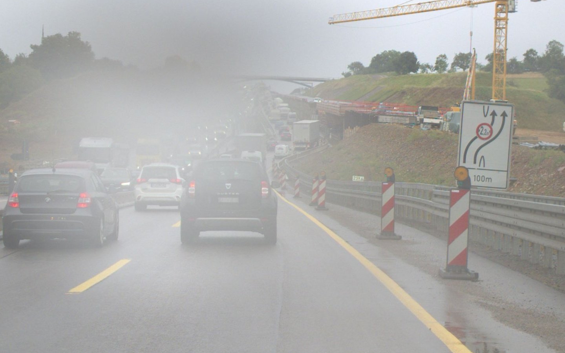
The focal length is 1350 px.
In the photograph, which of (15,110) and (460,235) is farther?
(15,110)

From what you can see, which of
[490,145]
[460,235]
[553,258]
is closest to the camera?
[460,235]

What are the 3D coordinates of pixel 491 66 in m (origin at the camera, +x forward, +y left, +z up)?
(17.89, -2.77, 1.45)

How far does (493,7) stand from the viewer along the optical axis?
17855 millimetres

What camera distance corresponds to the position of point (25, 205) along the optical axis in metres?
22.4

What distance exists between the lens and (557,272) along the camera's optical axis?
19542 mm

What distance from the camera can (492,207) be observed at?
18.0 m

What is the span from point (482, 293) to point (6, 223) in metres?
8.71

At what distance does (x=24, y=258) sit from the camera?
22399mm

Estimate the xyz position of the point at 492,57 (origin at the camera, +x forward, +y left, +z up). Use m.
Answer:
(17.87, -2.79, 1.57)

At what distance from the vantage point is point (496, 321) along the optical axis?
17854 mm

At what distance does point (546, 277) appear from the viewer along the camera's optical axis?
703 inches

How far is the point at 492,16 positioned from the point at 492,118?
44.7 ft

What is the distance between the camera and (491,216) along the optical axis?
18.0 metres

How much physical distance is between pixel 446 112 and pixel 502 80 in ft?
2.77

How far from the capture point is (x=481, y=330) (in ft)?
58.8

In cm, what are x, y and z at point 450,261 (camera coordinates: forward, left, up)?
(1805, -225, -114)

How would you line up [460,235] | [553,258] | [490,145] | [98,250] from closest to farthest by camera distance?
1. [460,235]
2. [553,258]
3. [98,250]
4. [490,145]

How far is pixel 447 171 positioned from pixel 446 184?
0.18m

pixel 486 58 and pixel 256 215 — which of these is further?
pixel 256 215

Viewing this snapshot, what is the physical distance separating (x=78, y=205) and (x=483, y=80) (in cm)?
777

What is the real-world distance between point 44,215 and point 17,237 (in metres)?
0.58

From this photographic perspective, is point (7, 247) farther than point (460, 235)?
Yes
